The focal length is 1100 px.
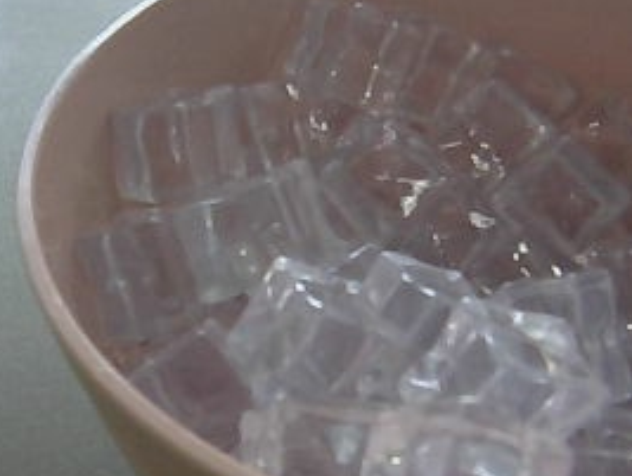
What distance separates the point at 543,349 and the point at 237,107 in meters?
0.10

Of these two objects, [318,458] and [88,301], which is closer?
[318,458]

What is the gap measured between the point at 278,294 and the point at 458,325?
0.03 meters

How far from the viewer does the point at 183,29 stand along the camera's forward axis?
253 mm

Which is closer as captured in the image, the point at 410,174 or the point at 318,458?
the point at 318,458

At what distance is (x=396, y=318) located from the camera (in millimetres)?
197

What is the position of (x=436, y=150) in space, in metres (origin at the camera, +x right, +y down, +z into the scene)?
(0.028, -0.020, 0.268)

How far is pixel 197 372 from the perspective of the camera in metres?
0.20

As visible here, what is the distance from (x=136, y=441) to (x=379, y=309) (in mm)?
58

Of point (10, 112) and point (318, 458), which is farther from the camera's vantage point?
point (10, 112)

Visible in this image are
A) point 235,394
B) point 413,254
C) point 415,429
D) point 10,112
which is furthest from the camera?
point 10,112

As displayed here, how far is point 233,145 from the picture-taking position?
24.8 cm

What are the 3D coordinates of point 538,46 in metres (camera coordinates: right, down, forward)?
(0.054, -0.047, 0.288)

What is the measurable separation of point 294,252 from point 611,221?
83 millimetres

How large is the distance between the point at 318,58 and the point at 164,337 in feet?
0.30

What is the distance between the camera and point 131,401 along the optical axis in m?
0.15

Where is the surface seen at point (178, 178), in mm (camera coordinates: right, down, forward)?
(-30, -13, 238)

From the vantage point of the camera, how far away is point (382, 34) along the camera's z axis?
0.28m

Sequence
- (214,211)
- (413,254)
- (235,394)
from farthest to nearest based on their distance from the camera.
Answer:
(413,254) > (214,211) > (235,394)

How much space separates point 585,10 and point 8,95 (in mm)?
220

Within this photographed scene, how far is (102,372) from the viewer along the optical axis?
156mm

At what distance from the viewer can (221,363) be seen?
0.658 ft

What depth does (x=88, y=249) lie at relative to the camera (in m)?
0.21
